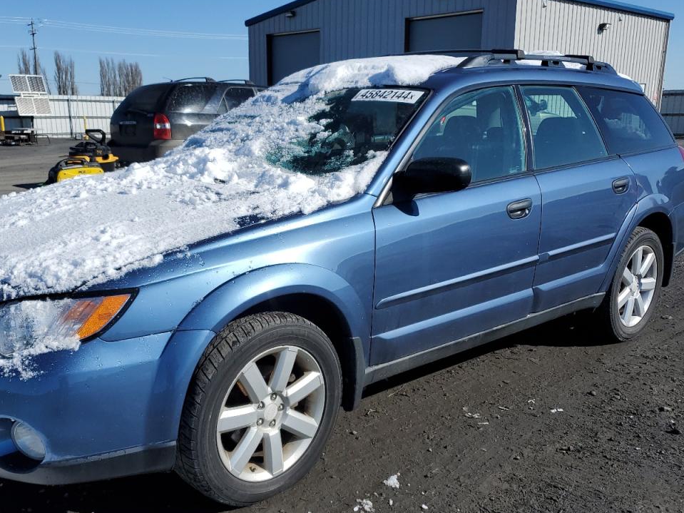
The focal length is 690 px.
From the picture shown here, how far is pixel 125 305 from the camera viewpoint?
2.39m

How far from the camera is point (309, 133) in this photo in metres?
3.71

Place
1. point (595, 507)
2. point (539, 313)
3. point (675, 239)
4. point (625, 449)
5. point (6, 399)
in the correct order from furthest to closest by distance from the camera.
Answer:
point (675, 239) > point (539, 313) > point (625, 449) > point (595, 507) > point (6, 399)

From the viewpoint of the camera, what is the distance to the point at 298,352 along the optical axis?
9.32ft

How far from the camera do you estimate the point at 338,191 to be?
3.11 m

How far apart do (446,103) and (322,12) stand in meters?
19.1

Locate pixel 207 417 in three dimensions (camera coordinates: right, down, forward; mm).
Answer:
(-504, 606, 2539)

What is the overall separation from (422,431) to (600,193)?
72.3 inches

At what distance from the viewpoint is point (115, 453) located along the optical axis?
2.40m

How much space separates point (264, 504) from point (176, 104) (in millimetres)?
8669

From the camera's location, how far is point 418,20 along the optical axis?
1997 centimetres

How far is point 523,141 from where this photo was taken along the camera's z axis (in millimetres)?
3931

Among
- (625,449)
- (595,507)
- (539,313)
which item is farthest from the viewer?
(539,313)

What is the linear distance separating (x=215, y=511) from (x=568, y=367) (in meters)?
2.59

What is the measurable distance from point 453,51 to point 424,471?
110 inches

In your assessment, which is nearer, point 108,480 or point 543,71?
point 108,480

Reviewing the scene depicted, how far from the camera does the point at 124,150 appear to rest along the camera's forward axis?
34.1 ft

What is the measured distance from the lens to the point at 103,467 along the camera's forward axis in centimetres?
240

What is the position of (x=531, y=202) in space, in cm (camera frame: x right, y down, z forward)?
(101, -28, 378)

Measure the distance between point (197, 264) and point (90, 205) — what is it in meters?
0.95

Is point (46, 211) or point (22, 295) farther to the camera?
point (46, 211)

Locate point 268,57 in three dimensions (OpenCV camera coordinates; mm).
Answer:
(-2477, -6653, 23338)
